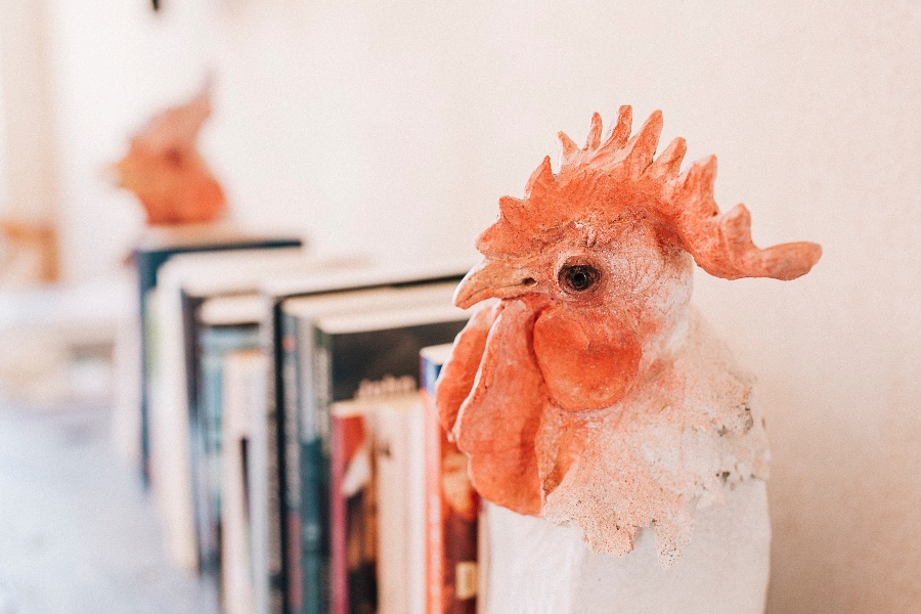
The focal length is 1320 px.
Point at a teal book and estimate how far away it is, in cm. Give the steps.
Pixel: (212, 434)
Opposite edges: (202, 573), (220, 325)
Apparent size = sqrt((220 - 202)**2 + (573 - 325)**2) = 249 px
Real size ~ 17.7 cm
Depth = focal length * real size / apparent size = 1320 * 17.7 / 249 = 93.8 cm
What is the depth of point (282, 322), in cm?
81.0
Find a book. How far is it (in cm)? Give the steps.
Pixel: (183, 371)
Opposite edges: (171, 556), (217, 255)
Apparent size = sqrt((217 - 171)**2 + (556 - 255)**2) = 304 px
Real size ~ 23.6 cm
Depth = focal length * real size / apparent size = 1320 * 23.6 / 304 = 102.5 cm
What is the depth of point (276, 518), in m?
0.83
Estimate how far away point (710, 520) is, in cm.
62.6
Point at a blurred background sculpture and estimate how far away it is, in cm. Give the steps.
Pixel: (173, 167)
Opposite edges: (171, 108), (174, 223)
Apparent size = sqrt((174 - 171)**2 + (223 - 108)**2) = 115 px
Real size ~ 11.4 cm
Depth = focal length * real size / apparent size = 1320 * 11.4 / 115 = 130.9 cm
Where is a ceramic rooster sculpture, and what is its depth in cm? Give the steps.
Pixel: (609, 344)
Opposite edges: (580, 610), (629, 111)
Apparent size = sqrt((629 - 580)**2 + (610 - 111)**2) = 501 px
Real size ~ 23.3 cm
Depth = focal length * real size / apparent size = 1320 * 23.3 / 501 = 61.4 cm
